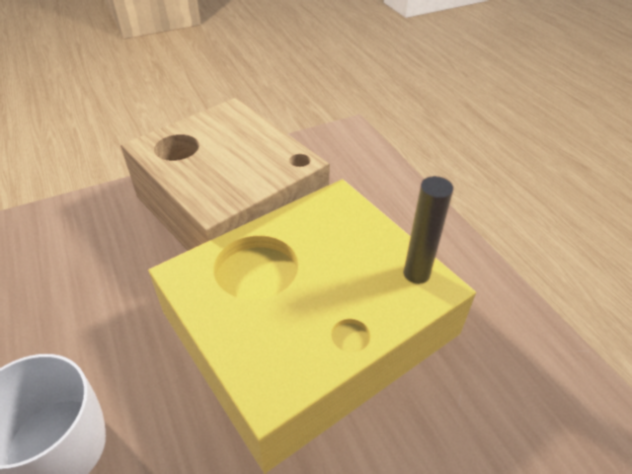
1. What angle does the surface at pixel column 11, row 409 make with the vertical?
6 deg
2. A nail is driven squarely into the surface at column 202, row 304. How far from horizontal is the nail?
90 deg
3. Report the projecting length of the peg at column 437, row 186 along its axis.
0.06 m
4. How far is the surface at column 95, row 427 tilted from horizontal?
86 deg
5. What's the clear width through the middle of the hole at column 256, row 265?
0.05 m
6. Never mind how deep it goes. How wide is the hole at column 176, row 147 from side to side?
0.03 m
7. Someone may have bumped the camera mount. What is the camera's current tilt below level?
46 deg
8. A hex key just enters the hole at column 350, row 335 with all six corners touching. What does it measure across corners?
0.02 m
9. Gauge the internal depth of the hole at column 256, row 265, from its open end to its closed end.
0.01 m
